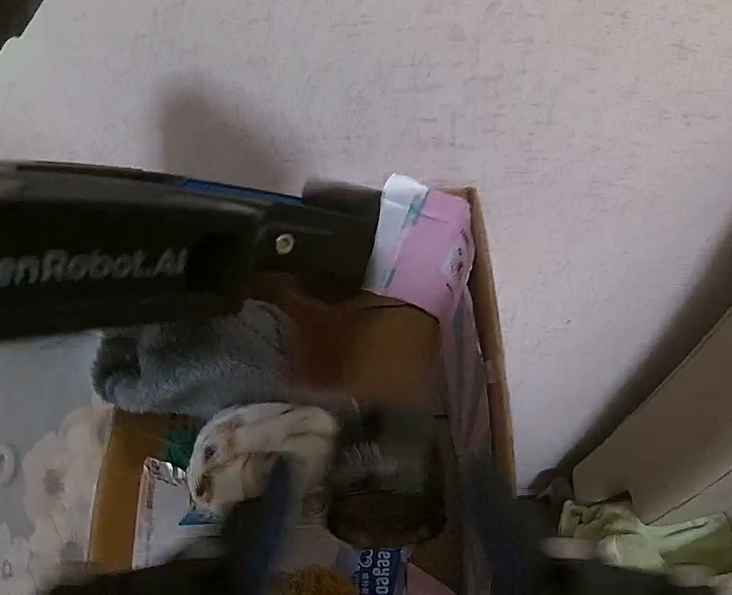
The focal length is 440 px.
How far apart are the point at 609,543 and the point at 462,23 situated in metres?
0.47

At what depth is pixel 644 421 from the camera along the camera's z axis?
1.159 feet

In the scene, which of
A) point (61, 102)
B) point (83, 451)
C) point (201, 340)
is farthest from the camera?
point (83, 451)

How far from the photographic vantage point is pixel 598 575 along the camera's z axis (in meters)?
0.06

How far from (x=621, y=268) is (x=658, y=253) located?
1.19 inches

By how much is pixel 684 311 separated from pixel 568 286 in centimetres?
12.0

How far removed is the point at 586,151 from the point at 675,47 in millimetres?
80

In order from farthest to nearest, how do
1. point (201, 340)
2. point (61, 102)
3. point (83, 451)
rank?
1. point (83, 451)
2. point (61, 102)
3. point (201, 340)

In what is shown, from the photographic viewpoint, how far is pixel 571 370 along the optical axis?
0.37m

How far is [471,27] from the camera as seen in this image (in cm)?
16.5

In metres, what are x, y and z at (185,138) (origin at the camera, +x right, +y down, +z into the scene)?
(-0.099, -0.090, 0.216)

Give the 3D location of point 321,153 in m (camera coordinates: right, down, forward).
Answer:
(-0.024, -0.077, 0.224)

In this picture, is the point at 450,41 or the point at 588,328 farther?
the point at 588,328

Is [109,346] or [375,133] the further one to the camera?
[375,133]

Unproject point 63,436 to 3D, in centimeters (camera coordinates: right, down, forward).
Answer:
(-25.5, 10.6, 28.7)

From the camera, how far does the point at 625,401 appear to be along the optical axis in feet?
1.36

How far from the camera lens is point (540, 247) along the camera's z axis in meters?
0.26

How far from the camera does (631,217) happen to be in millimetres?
234

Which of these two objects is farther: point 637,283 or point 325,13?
point 637,283

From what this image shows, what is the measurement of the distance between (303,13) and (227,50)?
0.133ft

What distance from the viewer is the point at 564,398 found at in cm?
41.1

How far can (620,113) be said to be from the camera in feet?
0.60

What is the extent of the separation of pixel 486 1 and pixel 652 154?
0.412ft
